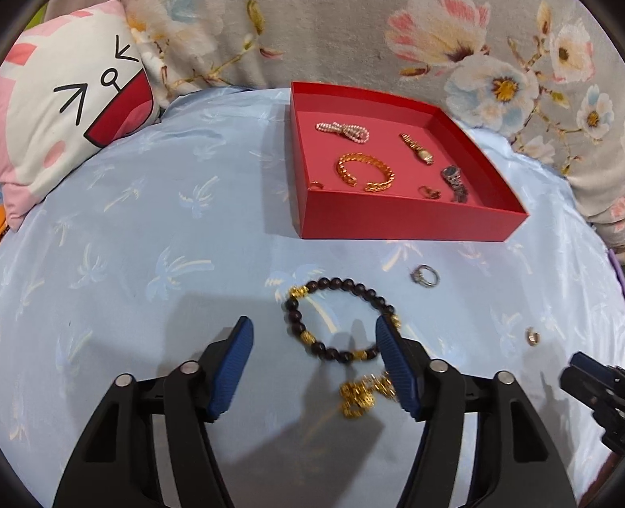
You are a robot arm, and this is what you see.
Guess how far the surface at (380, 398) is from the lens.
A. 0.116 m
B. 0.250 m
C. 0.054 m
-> A.
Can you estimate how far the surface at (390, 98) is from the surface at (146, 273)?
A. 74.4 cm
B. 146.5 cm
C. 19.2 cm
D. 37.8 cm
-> D.
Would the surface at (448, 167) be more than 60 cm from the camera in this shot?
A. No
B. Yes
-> A.
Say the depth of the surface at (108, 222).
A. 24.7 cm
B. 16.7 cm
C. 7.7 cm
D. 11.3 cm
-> B.
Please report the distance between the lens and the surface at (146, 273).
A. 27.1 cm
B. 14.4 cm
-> B.
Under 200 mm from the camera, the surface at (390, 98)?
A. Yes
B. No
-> B.
